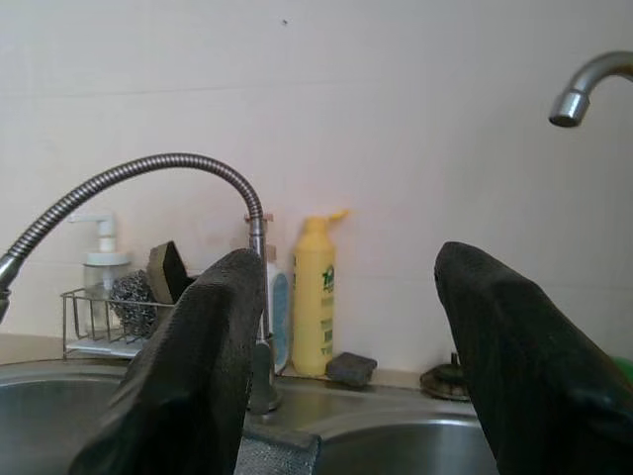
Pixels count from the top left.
Estimate the distance between the camera and the yellow detergent bottle seen at (315, 297). Tell me briefly.
Approximately 486 millimetres.

Range to the pump dispenser seen at (99, 263)? Tell me briefly.
522 millimetres or so.

Now find how far the yellow detergent bottle seen at (315, 297) is from pixel (198, 290). Tell me briefly.
Looks like 418 millimetres.

Depth to pixel (365, 339), please. Tell me briefly.
513 millimetres, roughly.

Judging by depth only, is pixel (390, 348) nearer to the viewer than pixel (230, 333)? (Y/N)
N

